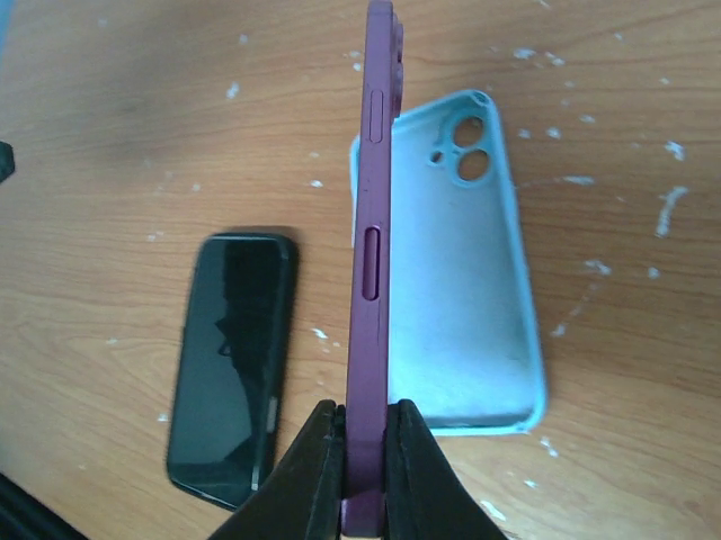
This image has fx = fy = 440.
length (the phone at (229,387)) = 150 mm
sensor-to-phone at (229,387) distance = 246 mm
